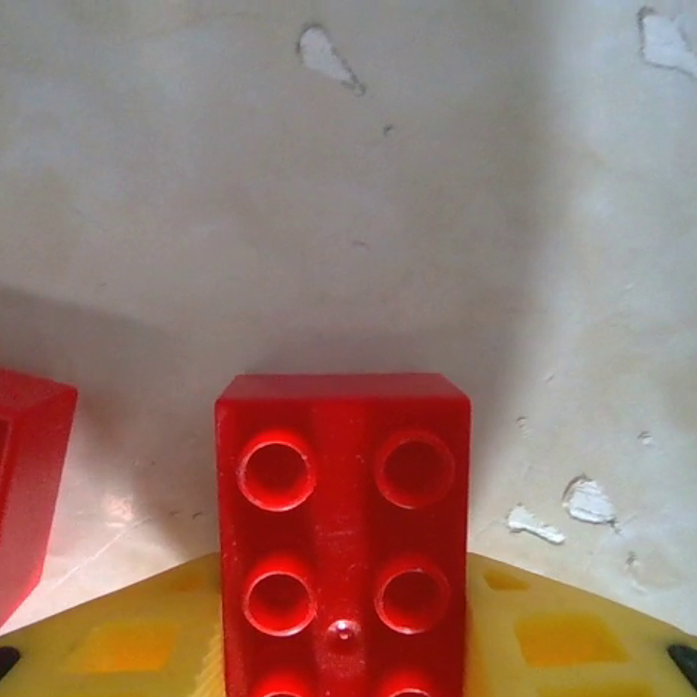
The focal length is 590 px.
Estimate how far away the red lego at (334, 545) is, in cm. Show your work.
Physical size: about 3.0 cm
Edge pixels: (221, 545), (464, 545)
Size in pixels = 464 - 221 = 243 px
Depth = focal length * physical size / size in pixels = 590 * 3.0 / 243 = 7.3 cm
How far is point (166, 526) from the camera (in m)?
0.093
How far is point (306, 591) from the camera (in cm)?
7.2
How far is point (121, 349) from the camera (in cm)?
9.0
